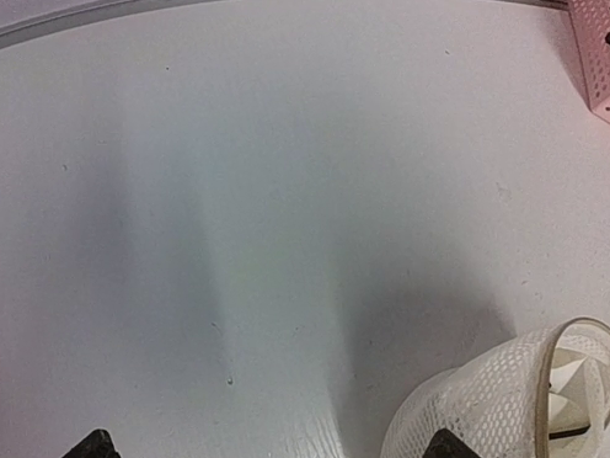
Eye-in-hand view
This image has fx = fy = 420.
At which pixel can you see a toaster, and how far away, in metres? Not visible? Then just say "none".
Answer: none
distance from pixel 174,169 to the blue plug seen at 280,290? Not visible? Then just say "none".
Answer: none
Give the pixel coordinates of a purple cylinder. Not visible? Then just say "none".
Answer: none
